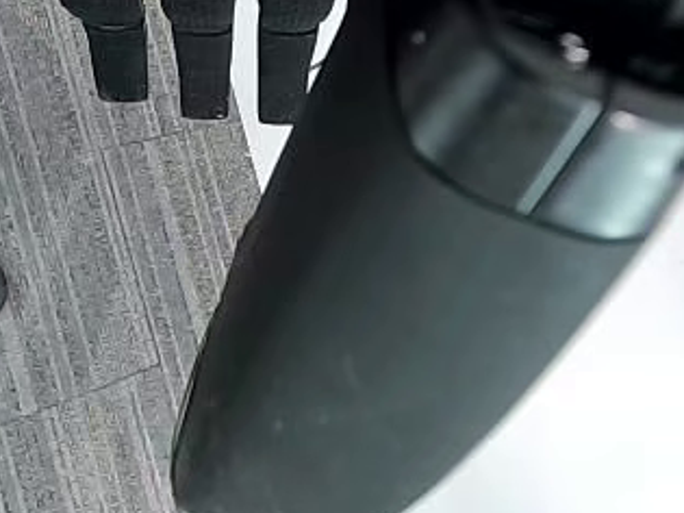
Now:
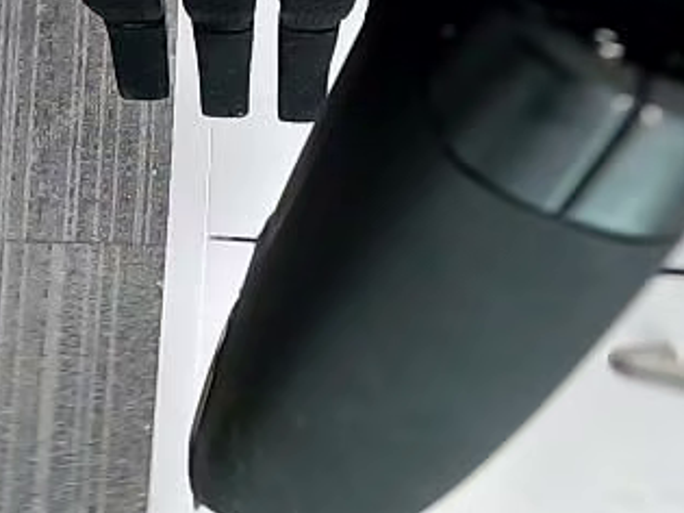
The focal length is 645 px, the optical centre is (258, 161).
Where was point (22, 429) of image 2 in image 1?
[173, 305]
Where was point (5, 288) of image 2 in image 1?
[117, 189]
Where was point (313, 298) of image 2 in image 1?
on the gripper
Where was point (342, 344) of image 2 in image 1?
on the gripper
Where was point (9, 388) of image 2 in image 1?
[149, 273]
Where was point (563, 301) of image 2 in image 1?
on the gripper
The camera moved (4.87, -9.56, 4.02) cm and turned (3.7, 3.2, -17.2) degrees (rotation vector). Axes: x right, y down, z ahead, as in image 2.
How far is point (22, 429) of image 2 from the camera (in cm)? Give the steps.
In image 1: (173, 305)
Lens distortion: small
Corrected for the turn = (173, 305) rotated by (-3.7, -3.2, 17.2) degrees = (89, 313)
Disparity in y = 313 − 429 = -116 px
Pixels from centre = 313 − 161 = 152 px
Depth = (focal length × move down − pixels from centre × move ahead) ÷ disparity = (645 × (-9.56) − 152 × 4.02) ÷ (-116) = (-6166.2 − 611.04) ÷ (-116) = -6777.24 ÷ (-116) = 58.4 cm
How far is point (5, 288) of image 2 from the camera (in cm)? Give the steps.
In image 1: (117, 189)
Lens distortion: small
Corrected for the turn = (117, 189) rotated by (-3.7, -3.2, 17.2) degrees = (71, 182)
Disparity in y = 182 − 288 = -106 px
Pixels from centre = 182 − 161 = 21 px
Depth = (focal length × move down − pixels from centre × move ahead) ÷ disparity = (645 × (-9.56) − 21 × 4.02) ÷ (-106) = (-6166.2 − 84.42) ÷ (-106) = -6250.62 ÷ (-106) = 59.0 cm
